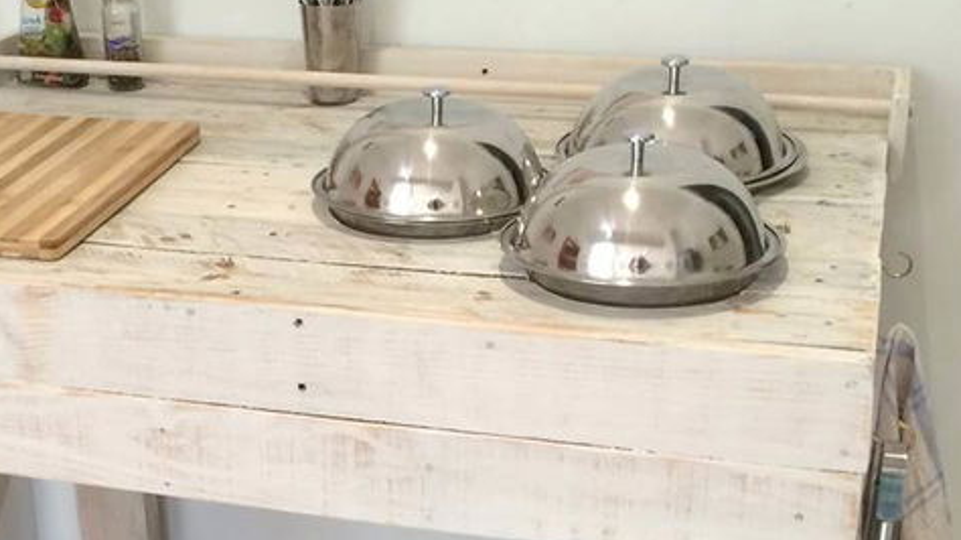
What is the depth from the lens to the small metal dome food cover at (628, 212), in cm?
124.3
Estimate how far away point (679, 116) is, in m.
1.456
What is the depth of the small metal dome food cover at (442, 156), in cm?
138.4
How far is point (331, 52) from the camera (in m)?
1.729
